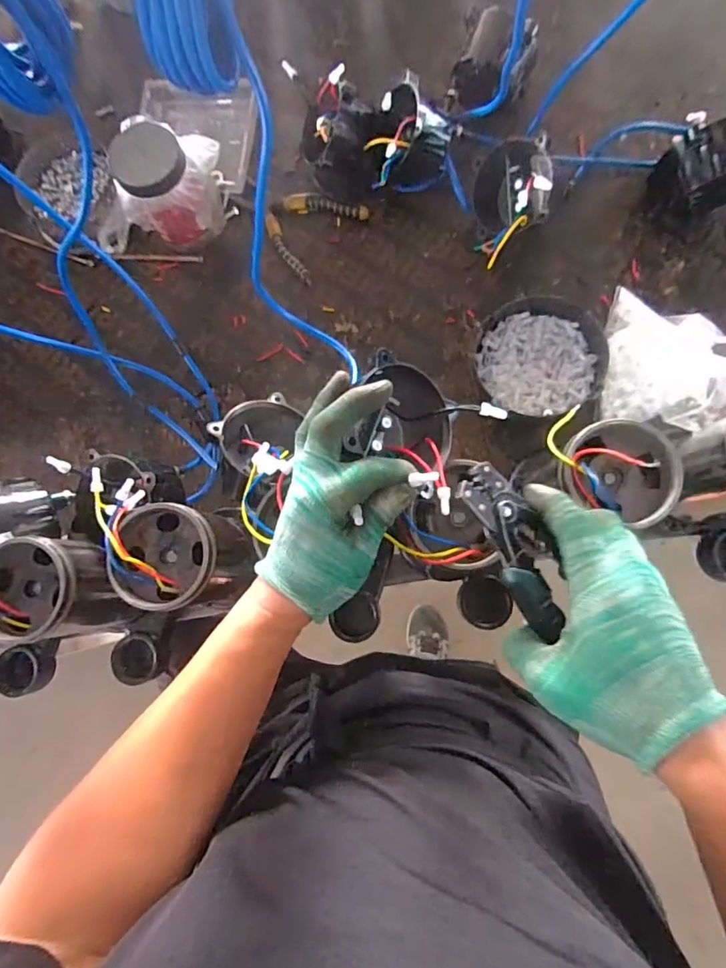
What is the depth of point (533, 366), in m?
0.551
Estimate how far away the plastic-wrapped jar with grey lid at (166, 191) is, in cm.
60.4
